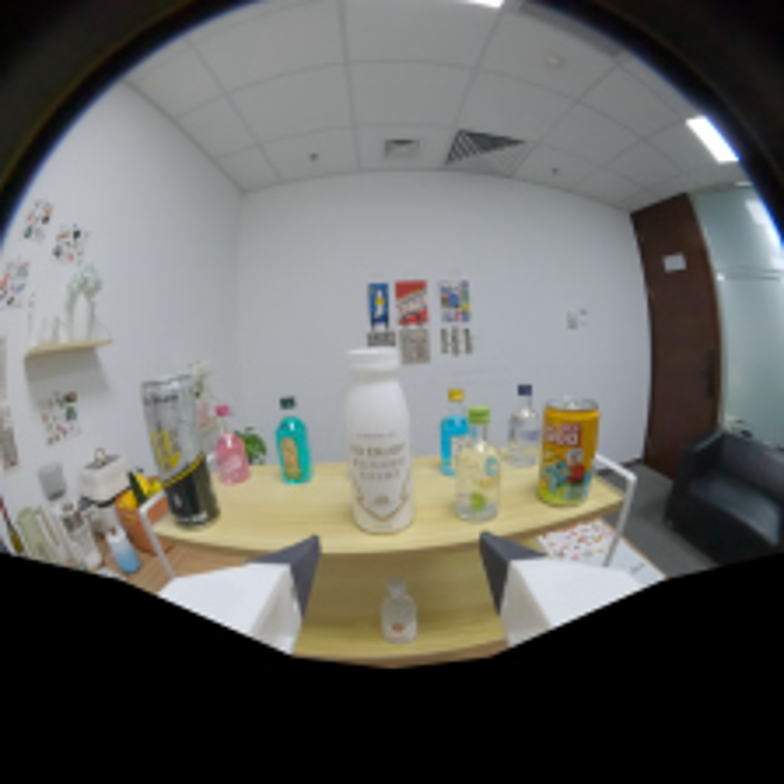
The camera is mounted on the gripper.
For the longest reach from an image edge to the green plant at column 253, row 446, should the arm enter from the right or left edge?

right

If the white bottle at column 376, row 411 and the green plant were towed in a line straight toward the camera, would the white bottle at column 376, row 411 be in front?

yes

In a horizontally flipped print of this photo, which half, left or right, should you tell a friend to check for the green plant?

right

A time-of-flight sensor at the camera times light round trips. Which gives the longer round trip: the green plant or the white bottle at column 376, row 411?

the green plant

